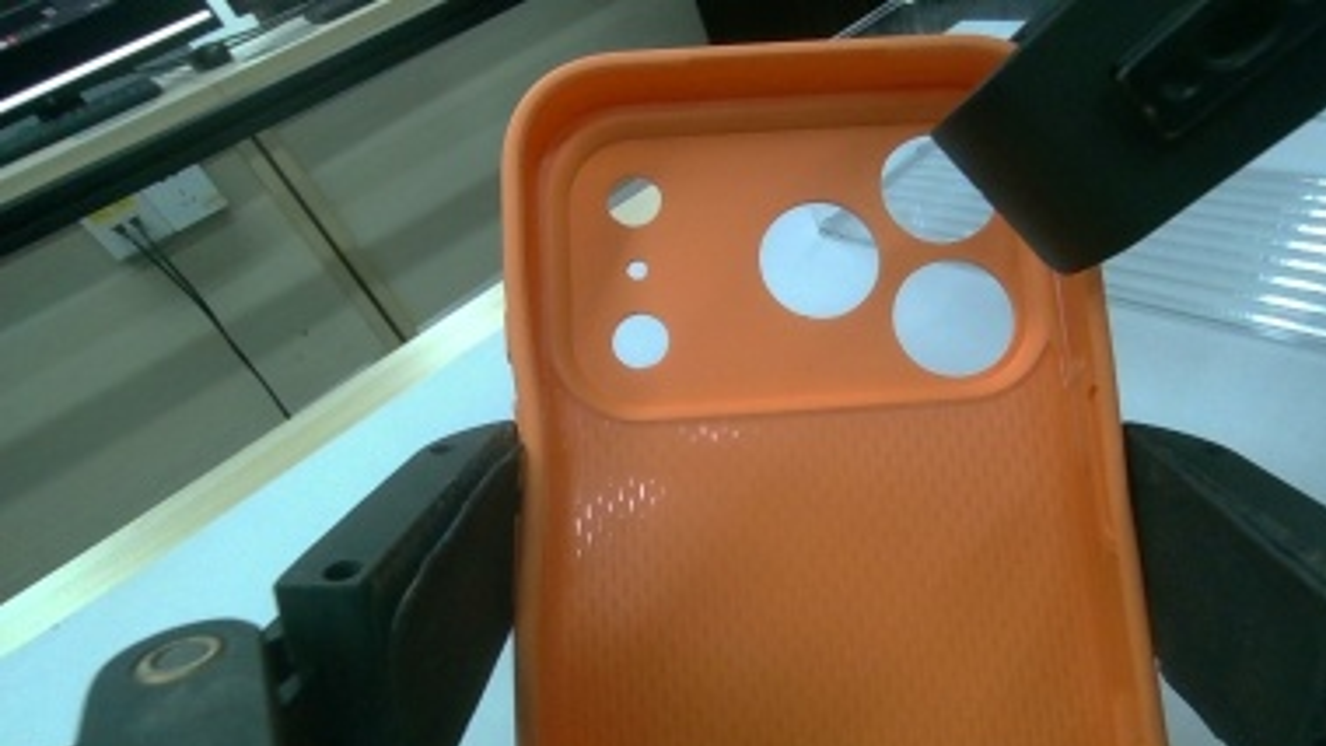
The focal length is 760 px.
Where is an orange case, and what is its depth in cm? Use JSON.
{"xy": [830, 635], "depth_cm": 8.8}
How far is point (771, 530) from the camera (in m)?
0.091
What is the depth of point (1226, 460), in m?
0.079
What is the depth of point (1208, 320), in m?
0.242
